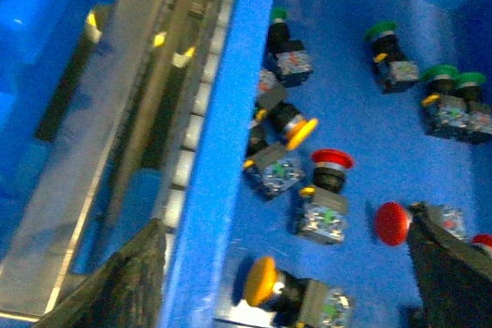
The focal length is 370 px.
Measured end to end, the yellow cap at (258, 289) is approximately 3.4 centimeters.
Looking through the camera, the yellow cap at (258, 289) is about 25.8 centimeters away.
